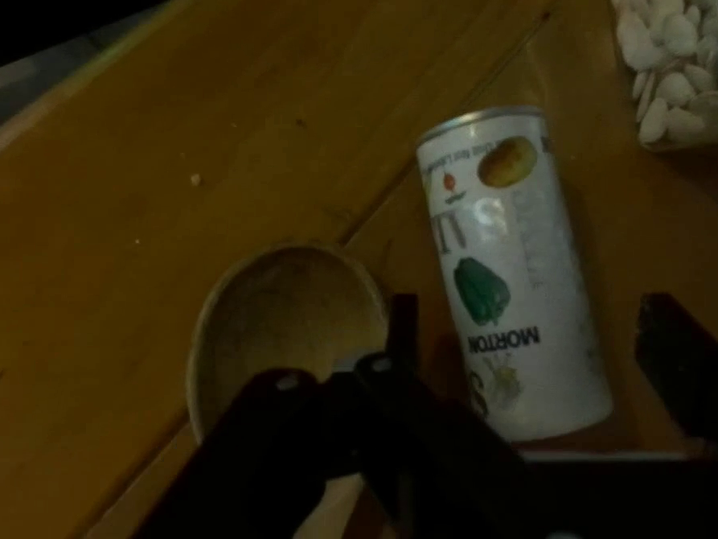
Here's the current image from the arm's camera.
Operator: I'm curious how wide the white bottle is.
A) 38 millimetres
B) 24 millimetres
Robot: A) 38 millimetres
